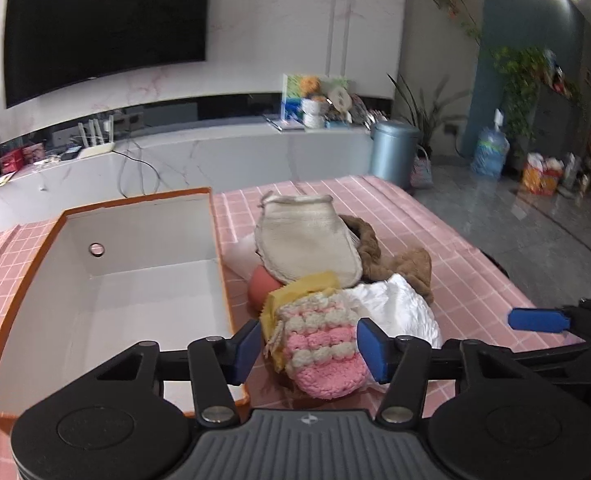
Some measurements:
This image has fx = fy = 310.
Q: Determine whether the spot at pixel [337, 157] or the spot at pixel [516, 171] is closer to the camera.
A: The spot at pixel [337, 157].
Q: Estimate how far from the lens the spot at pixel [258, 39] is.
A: Around 4.6 feet.
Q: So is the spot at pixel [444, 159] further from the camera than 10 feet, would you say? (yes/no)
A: No.
